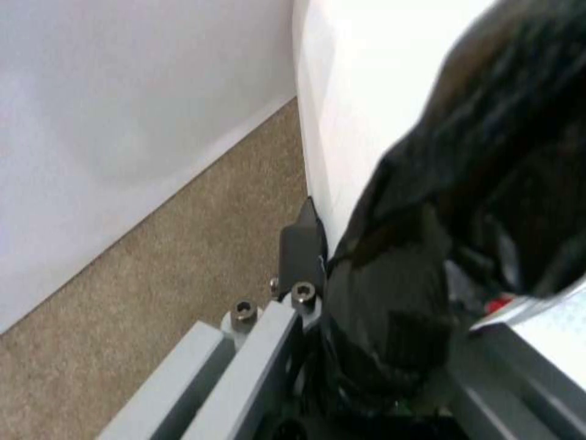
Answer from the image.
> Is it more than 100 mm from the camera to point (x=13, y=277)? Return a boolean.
true
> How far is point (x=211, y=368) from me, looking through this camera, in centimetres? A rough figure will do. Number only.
8
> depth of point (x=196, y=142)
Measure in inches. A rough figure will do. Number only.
12
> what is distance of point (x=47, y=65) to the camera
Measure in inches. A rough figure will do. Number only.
6
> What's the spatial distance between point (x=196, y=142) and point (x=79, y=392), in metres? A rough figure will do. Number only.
0.23
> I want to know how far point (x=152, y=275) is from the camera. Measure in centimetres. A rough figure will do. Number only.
34
